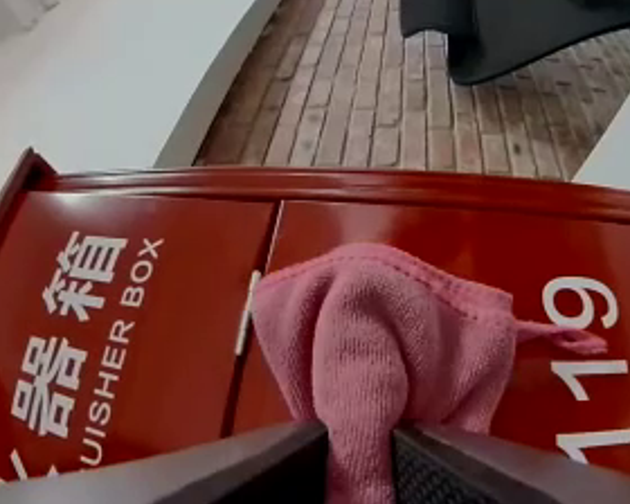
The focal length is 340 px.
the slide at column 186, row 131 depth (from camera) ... not found
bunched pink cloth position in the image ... column 383, row 338
